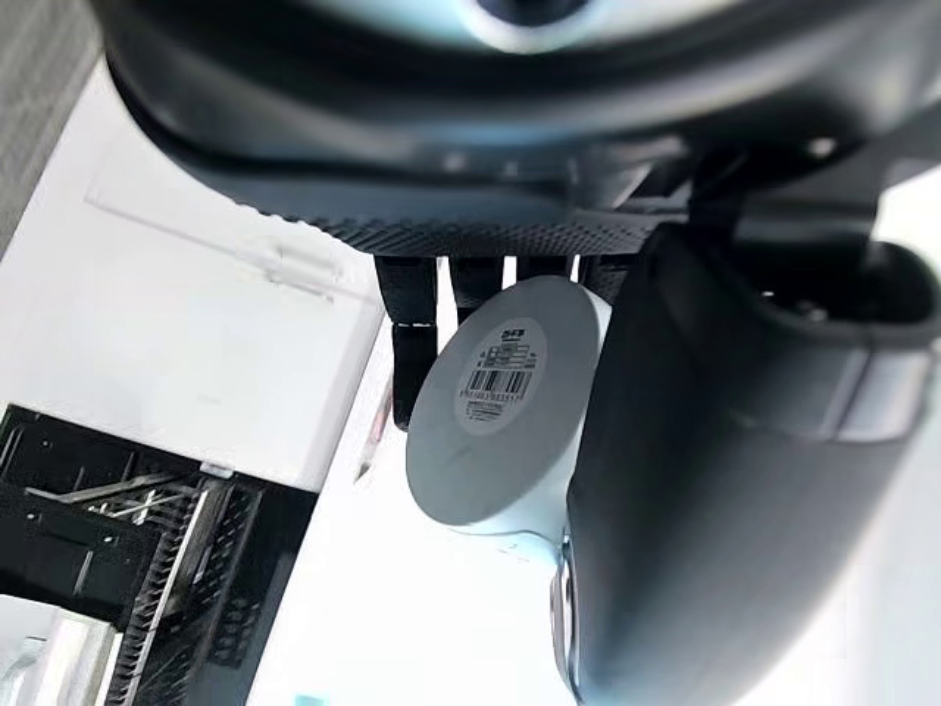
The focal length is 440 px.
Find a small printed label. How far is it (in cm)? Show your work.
Pixel: (502, 375)
Edges: (471, 433), (532, 319)
Size in pixels = sqrt((532 - 471)**2 + (433 - 319)**2) = 129 px
Actual size ~ 3.3 cm
Distance from the camera = focal length * actual size / size in pixels = 440 * 3.3 / 129 = 11.3 cm
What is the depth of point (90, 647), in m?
0.50
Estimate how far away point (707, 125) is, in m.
0.04
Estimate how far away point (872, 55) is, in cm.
3.7
